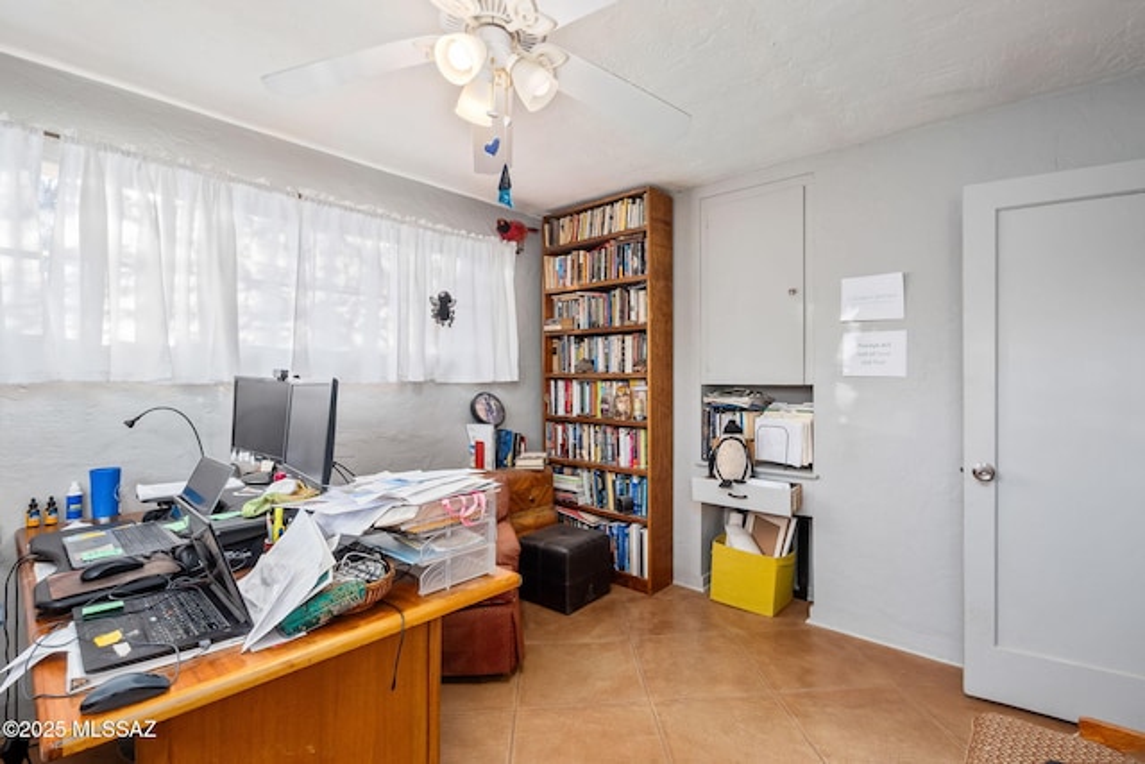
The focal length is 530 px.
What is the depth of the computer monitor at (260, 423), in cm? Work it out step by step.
Edges: (260, 377), (260, 457)
Real size ≈ 30.6 cm
Apparent size = 457 − 377 = 80 px
Distance = focal length × real size ÷ apparent size = 530 × 30.6 ÷ 80 = 202.7 cm
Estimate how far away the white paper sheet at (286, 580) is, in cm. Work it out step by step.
Edges: (332, 543), (242, 648)
Real size ≈ 30.3 cm
Apparent size = √((332 − 242)² + (648 − 543)²) = 138 px
Distance = focal length × real size ÷ apparent size = 530 × 30.3 ÷ 138 = 116.4 cm
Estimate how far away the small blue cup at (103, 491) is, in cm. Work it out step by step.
Edges: (105, 466), (105, 523)
Real size ≈ 21.1 cm
Apparent size = 523 − 466 = 57 px
Distance = focal length × real size ÷ apparent size = 530 × 21.1 ÷ 57 = 196.2 cm
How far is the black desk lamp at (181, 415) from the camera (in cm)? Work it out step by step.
Edges: (122, 421), (206, 454)
Real size ≈ 37.8 cm
Apparent size = √((206 − 122)² + (454 − 421)²) = 90 px
Distance = focal length × real size ÷ apparent size = 530 × 37.8 ÷ 90 = 222.6 cm
